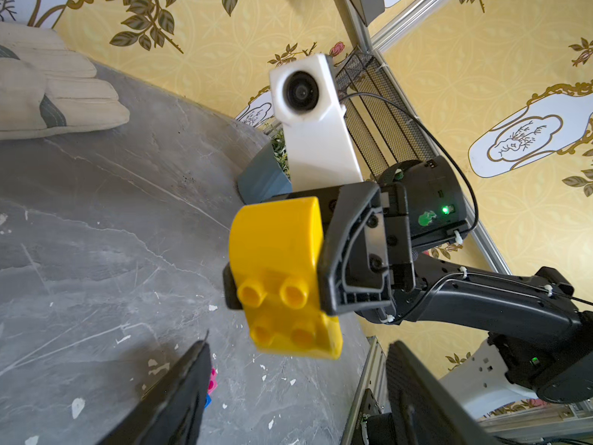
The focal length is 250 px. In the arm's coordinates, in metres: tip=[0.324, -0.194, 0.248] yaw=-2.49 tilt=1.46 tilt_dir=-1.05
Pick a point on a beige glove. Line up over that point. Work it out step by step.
Beige glove: pixel (8, 93)
Going straight down, the gripper lands at: (295, 354)
Gap right in the image ≈ -0.215 m
Gap up in the image ≈ 0.234 m
Image right, in the arm's axes = (cos(yaw), sin(yaw)) = (cos(-2.49), sin(-2.49)) = (-0.795, -0.606)
Image up, in the arm's axes = (-sin(yaw), cos(yaw)) = (0.606, -0.795)
Move = gap right × image right + gap up × image up = -0.215 × (-0.795, -0.606) + 0.234 × (0.606, -0.795) = (0.313, -0.056) m
Target = tip + move = (0.324, -0.194) + (0.313, -0.056) = (0.637, -0.250) m
Distance to move = √(0.313² + (-0.056)²) = 0.318 m
Lined up before the move (within 0.02 m)? 0.318 ≥ 0.02, so no
